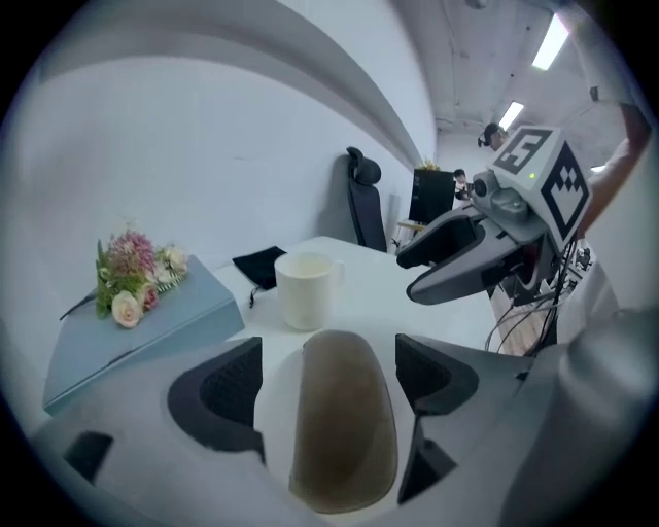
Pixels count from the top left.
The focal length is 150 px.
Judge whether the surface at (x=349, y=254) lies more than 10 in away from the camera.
Yes.
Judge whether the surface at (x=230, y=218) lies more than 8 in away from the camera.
Yes.
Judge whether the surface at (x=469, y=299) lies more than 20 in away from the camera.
No.
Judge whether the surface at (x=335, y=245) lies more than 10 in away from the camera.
Yes.
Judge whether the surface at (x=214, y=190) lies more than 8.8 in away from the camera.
Yes.
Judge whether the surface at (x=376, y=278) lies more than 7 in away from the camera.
Yes.
